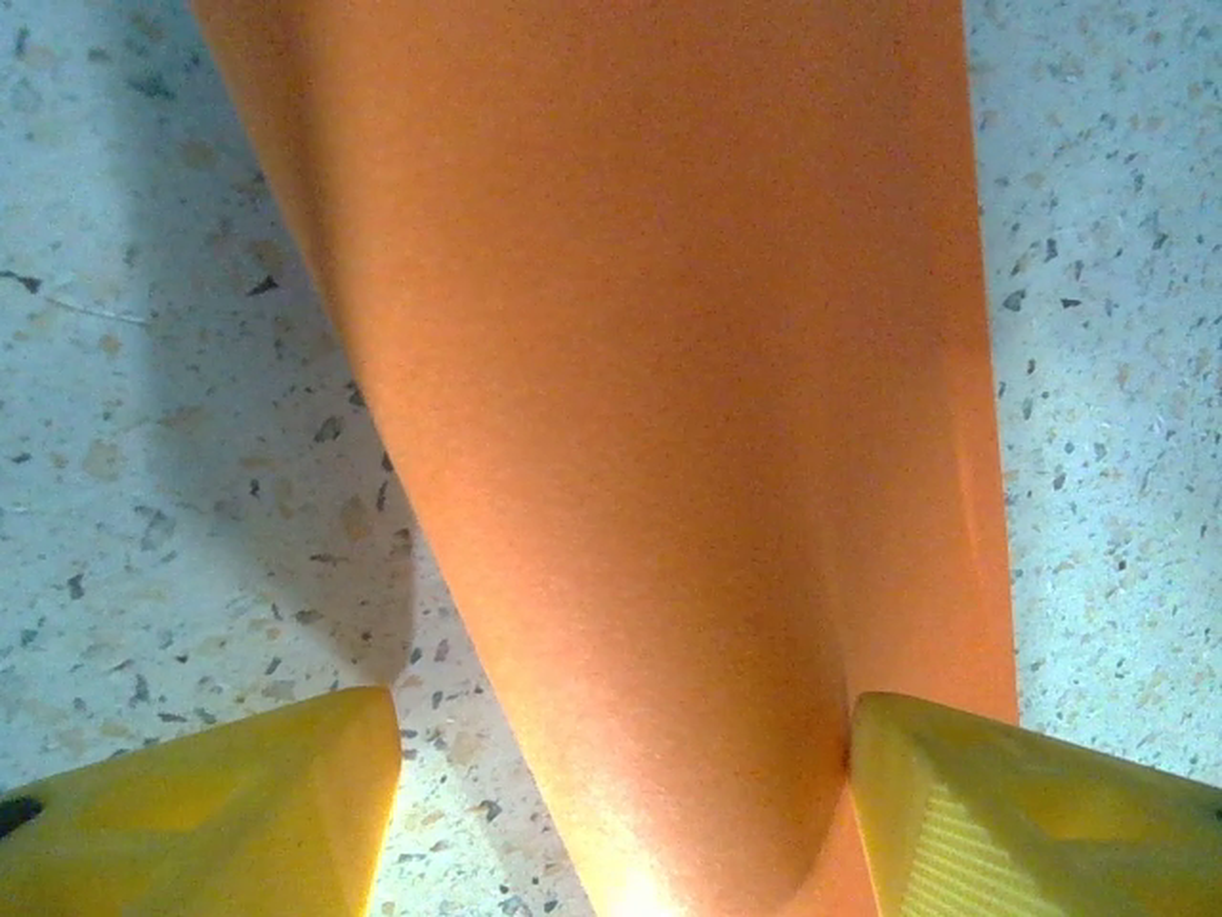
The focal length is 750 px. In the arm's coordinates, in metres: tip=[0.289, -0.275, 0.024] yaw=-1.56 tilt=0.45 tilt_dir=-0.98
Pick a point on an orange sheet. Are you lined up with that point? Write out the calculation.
Orange sheet: pixel (642, 256)
Where the gripper would land: (620, 729)
Gap right in the image ≈ 0.003 m
Gap up in the image ≈ 0.058 m
Image right, in the arm's axes = (cos(yaw), sin(yaw)) = (cos(-1.56), sin(-1.56)) = (0.011, -1.000)
Image up, in the arm's axes = (-sin(yaw), cos(yaw)) = (1.000, 0.011)
Move = gap right × image right + gap up × image up = 0.003 × (0.011, -1.000) + 0.058 × (1.000, 0.011) = (0.058, -0.002) m
Goal = tip + move = (0.289, -0.275) + (0.058, -0.002) = (0.347, -0.277) m
Distance to move = √(0.058² + (-0.002)²) = 0.058 m
Lined up (within 0.02 m)? 0.058 ≥ 0.02, so no
